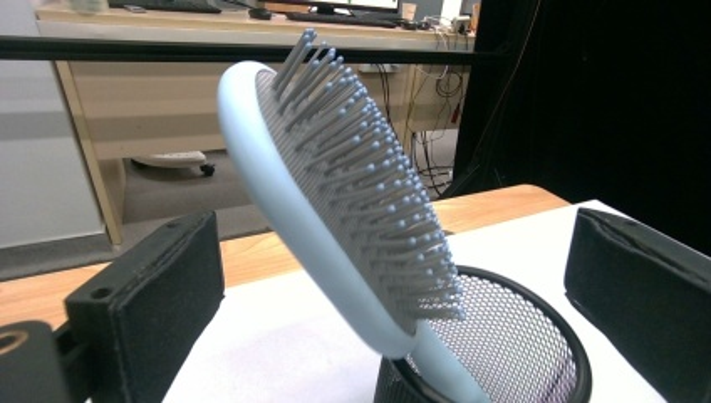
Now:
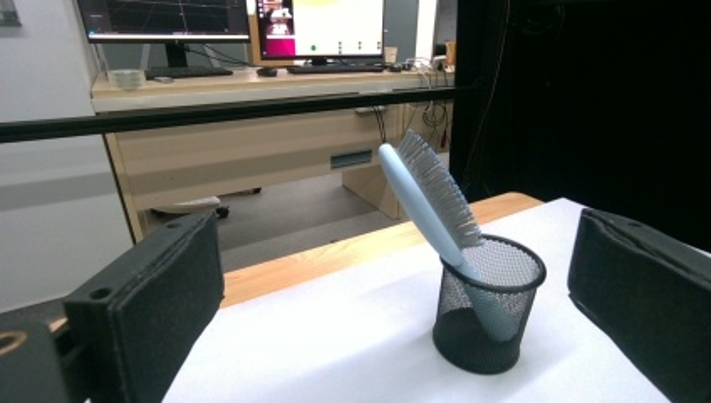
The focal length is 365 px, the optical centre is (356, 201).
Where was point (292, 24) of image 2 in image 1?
out of view
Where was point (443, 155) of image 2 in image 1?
[451, 132]
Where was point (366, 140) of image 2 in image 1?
hidden
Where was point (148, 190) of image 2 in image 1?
[112, 138]
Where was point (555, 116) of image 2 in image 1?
[588, 98]
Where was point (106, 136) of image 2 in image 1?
[58, 69]
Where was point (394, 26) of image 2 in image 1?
out of view
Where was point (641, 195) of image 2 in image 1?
[676, 201]
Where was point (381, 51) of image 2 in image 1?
[397, 5]
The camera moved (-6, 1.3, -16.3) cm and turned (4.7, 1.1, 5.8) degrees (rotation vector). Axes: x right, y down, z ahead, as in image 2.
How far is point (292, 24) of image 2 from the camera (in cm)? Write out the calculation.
Match in image 1: out of view, so can't triangulate
Depth ≈ 164.2 cm
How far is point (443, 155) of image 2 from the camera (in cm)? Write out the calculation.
Match in image 1: (451, 132)
Lens distortion: small
Without the rotation = (451, 132) rotated by (-4.7, -1.1, -5.8) degrees = (437, 154)
Parallax in x = 437 - 443 = -6 px, too small to triangulate
Depth ≈ 190.6 cm
